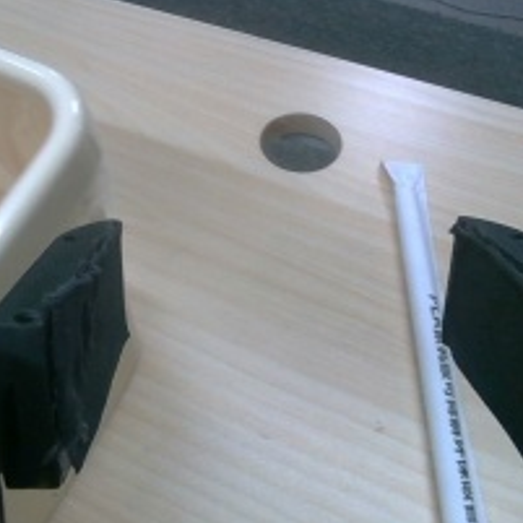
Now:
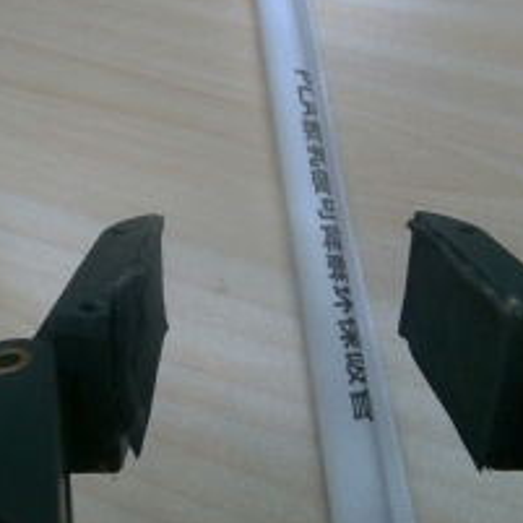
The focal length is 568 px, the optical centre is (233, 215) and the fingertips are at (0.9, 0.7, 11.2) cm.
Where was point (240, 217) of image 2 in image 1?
[390, 383]
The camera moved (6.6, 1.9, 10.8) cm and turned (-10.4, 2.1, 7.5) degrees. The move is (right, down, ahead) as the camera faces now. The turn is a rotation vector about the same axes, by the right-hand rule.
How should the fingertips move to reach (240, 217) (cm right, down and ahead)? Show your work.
Match in image 1: (390, 383)
Lens distortion: small
With the camera's turn undone = (390, 383) rotated by (10.4, -2.1, -7.5) degrees = (376, 255)
Disparity in x = 376 - 240 = 136 px
Pixels from centre = 376 - 233 = 143 px
Depth = (focal length · move right - pixels from centre · move ahead) / disparity = (568 · 6.6 - 143 · 10.8) / 136 = (3748.8 - 1544.4) / 136 = 2204.4 / 136 = 16.2 cm
Right of the camera = (x - centre x) · depth / focal length = (240 - 233) · 16.2 / 568 = 0.2 cm
Down from the camera = (y - centre y) · depth / focal length = (217 - 215) · 16.2 / 568 = 0.1 cm
Offset = (right, down, depth) - fingertips = (0.2, 0.1, 16.2) - (0.9, 0.7, 11.2) = (-0.7, -0.6, 5.0) cm
If I closed now, would that point be between the fingertips? no
